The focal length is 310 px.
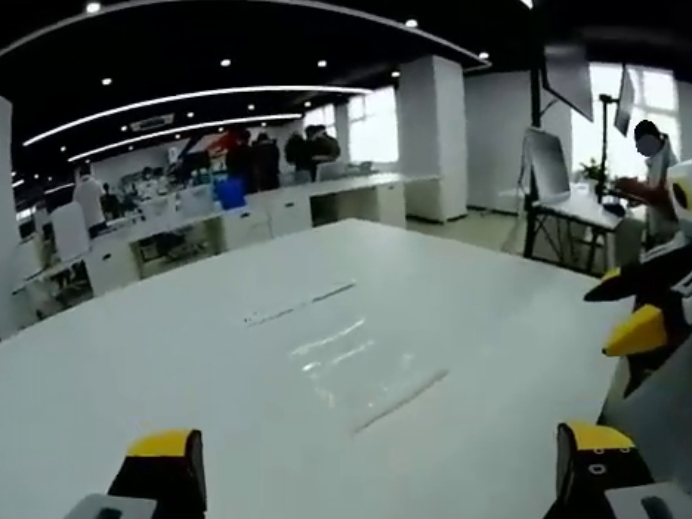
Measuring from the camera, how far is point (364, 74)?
4.89 m

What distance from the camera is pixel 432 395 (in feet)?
1.21

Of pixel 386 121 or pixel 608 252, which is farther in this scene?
pixel 386 121

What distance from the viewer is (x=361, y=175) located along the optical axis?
456.7cm

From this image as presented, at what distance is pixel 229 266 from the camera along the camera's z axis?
994 millimetres

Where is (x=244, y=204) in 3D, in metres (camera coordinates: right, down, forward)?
(-0.864, -0.472, 2.548)

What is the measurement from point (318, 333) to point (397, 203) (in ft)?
10.63

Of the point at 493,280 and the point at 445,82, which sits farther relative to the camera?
the point at 445,82

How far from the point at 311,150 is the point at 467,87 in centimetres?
289.6

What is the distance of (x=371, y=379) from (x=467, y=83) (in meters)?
5.56

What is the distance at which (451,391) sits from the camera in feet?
1.22

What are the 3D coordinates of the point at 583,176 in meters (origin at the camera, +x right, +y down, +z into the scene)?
(2.575, -0.992, 2.643)

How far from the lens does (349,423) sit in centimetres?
34.2

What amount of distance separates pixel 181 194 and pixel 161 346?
2.19 metres

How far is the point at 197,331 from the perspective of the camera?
1.958ft

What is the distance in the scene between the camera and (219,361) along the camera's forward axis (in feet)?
1.61

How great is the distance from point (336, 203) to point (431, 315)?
10.868 ft

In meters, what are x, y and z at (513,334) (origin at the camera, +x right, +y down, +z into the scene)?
(0.285, 0.125, 0.467)

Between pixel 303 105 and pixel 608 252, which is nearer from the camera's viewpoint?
pixel 608 252

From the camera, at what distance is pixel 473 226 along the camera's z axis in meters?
4.15

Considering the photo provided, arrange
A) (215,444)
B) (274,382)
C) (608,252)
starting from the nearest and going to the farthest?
(215,444)
(274,382)
(608,252)

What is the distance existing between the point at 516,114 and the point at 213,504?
17.385 feet

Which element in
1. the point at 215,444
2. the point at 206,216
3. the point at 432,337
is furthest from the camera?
the point at 206,216
